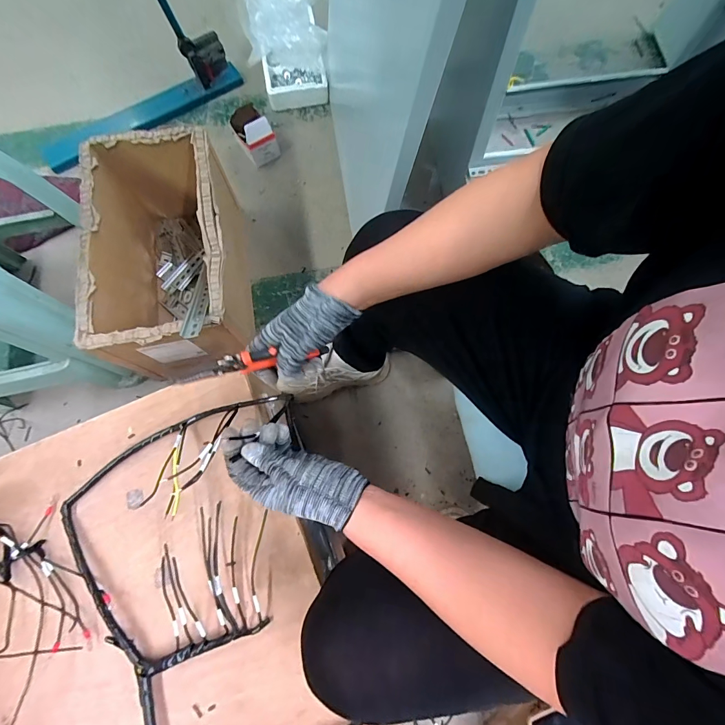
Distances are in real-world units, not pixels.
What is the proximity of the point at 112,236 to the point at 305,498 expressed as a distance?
2.208 feet

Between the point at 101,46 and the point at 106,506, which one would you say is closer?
the point at 106,506

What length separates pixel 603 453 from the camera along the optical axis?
0.771 feet

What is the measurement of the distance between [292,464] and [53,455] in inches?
16.00

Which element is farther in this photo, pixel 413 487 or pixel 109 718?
pixel 413 487

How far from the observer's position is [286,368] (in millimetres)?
359

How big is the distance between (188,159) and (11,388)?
1.929ft

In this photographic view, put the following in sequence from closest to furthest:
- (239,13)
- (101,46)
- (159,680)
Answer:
1. (159,680)
2. (239,13)
3. (101,46)

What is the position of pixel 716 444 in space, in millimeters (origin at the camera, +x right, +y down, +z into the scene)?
(182, 42, 189)

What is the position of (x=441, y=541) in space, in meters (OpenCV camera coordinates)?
(0.071, 0.161, 0.330)

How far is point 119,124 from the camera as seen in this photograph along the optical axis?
3.350 ft

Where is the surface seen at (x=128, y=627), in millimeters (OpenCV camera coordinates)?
(-290, 328, 455)

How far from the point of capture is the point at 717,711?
17.0 centimetres

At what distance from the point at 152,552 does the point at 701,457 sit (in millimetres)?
579

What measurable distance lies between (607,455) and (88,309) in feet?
2.484

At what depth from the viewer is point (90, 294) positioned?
0.637m

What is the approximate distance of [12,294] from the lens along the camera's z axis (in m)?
0.573

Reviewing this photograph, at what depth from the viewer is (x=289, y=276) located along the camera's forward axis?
0.931 meters

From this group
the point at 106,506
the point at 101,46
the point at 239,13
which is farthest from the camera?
the point at 101,46

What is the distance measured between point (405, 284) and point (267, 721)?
1.725 feet

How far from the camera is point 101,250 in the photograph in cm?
67.4

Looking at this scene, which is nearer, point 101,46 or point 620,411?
point 620,411

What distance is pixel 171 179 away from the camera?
32.58 inches
